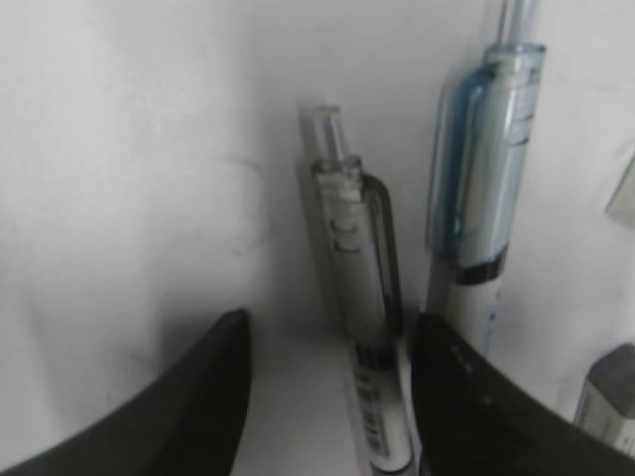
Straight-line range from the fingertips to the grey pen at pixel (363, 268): 1.1 inches.
